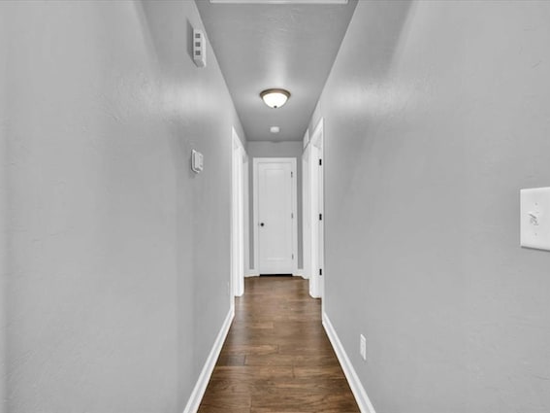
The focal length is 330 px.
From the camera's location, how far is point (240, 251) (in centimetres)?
450

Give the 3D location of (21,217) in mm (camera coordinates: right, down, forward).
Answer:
(-503, 21, 656)

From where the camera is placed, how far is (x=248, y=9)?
2098 millimetres

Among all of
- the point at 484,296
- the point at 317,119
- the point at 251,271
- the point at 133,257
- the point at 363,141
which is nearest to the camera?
the point at 484,296

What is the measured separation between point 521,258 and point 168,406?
4.87 ft

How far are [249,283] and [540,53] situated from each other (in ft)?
16.1

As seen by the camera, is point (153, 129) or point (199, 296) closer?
point (153, 129)

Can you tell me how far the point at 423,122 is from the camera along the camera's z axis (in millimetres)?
1155

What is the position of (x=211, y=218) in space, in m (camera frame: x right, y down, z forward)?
(-0.47, 0.09, 2.47)

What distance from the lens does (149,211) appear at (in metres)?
1.29

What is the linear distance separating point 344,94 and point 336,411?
6.75 feet

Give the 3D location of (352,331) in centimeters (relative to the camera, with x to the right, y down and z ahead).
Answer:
(51, 82, 217)

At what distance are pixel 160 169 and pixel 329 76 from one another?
7.17 feet

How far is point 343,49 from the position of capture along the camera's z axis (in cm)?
243

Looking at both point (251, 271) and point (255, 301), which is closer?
point (255, 301)

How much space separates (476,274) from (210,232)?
1.86m

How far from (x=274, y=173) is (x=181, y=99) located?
4136mm

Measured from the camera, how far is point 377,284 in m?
1.67

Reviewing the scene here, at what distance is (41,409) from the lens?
27.9 inches

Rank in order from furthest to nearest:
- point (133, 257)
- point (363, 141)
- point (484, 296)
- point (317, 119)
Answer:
1. point (317, 119)
2. point (363, 141)
3. point (133, 257)
4. point (484, 296)

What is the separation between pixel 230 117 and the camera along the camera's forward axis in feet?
11.7

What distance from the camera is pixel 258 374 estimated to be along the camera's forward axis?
2.33 meters

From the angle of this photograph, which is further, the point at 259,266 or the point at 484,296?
the point at 259,266
